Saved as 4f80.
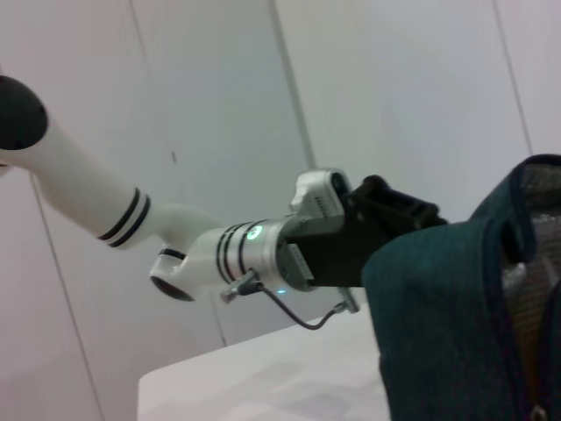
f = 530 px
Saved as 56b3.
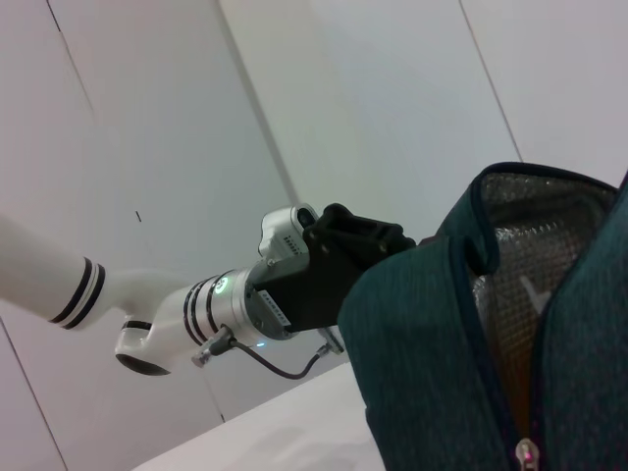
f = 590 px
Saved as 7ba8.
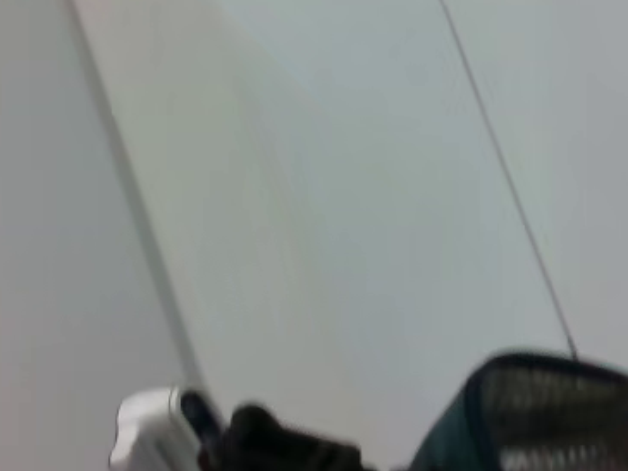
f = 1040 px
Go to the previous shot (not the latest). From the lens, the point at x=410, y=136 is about 0.966 metres away.
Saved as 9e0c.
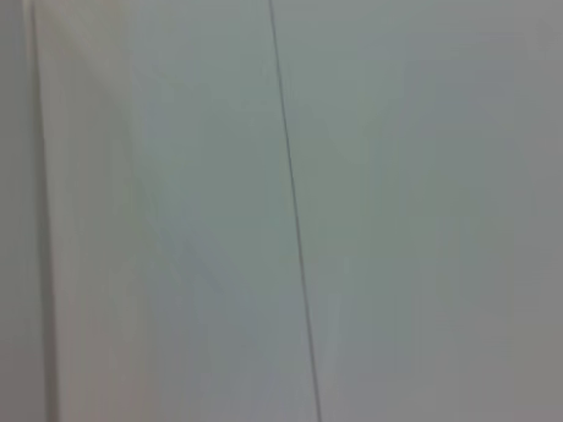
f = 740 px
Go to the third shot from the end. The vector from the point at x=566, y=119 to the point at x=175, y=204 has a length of 1.030 metres.
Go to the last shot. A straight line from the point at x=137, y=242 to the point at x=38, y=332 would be 0.459 metres long.
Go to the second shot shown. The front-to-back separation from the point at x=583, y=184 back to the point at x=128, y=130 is 1.173 metres.
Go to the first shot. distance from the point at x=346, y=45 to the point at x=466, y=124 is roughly 0.416 metres
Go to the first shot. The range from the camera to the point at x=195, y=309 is 1.487 metres.
